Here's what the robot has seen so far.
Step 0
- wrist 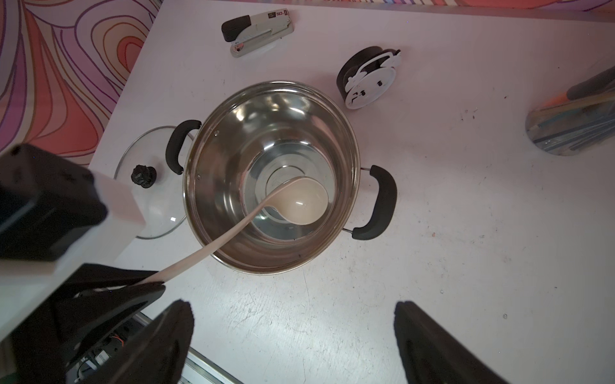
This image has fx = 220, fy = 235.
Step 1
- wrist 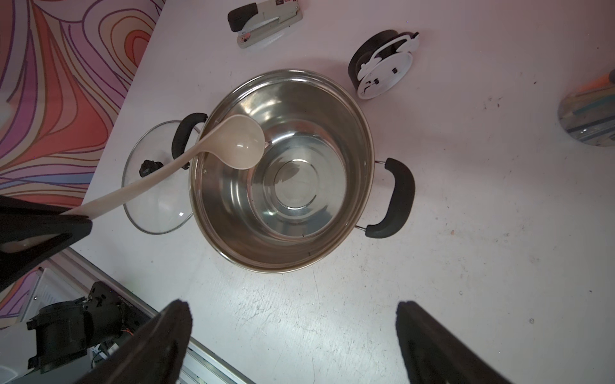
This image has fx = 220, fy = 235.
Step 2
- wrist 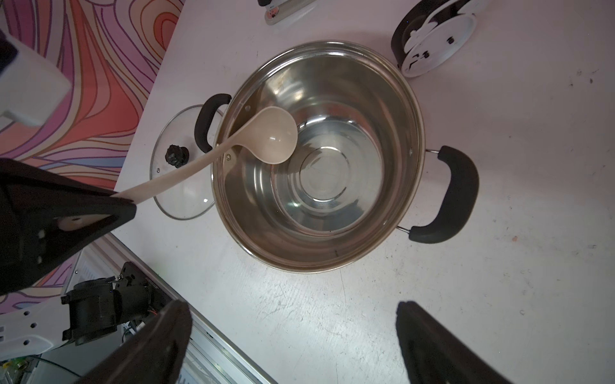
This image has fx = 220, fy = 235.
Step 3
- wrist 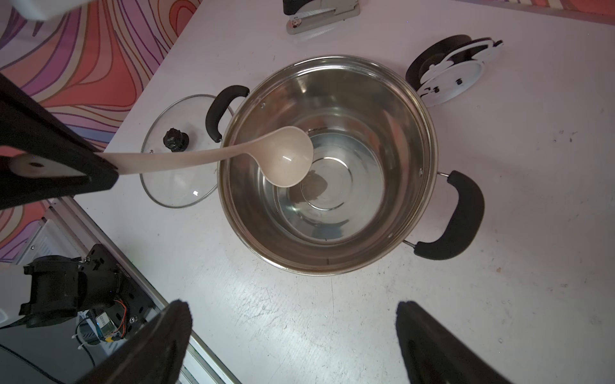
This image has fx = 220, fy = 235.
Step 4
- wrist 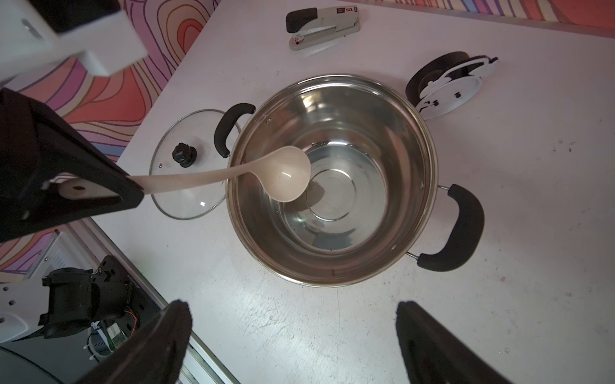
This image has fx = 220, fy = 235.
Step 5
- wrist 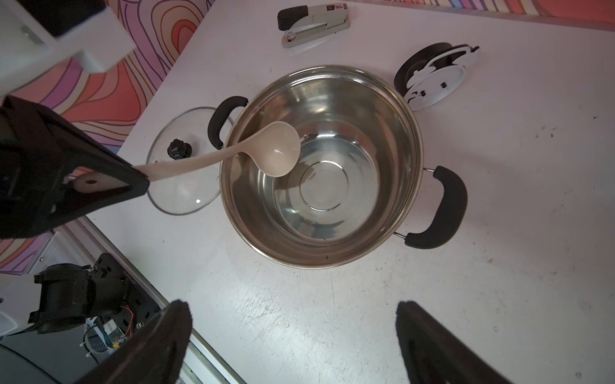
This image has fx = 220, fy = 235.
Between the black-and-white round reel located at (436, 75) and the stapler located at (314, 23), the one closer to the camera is the black-and-white round reel.
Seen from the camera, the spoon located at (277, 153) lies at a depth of 35.7 cm.
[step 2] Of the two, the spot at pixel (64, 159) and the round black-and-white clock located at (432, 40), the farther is the spot at pixel (64, 159).
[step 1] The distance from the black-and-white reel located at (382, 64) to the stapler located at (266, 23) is 28.5 cm.
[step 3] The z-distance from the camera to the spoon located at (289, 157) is 31.5 cm.
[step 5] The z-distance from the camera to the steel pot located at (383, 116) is 29.8 cm.
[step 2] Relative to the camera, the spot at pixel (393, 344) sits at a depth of 29.1 cm.
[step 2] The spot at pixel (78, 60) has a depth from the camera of 48.3 cm.
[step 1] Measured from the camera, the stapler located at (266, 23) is 45.6 cm away.
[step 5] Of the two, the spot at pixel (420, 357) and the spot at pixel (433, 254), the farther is the spot at pixel (433, 254).
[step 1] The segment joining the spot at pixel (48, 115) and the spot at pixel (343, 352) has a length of 77.3 cm.
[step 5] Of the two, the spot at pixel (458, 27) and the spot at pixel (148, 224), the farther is the spot at pixel (148, 224).
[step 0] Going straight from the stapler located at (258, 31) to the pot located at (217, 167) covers 30.2 cm.
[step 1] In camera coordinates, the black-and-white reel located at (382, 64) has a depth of 31.6 cm.
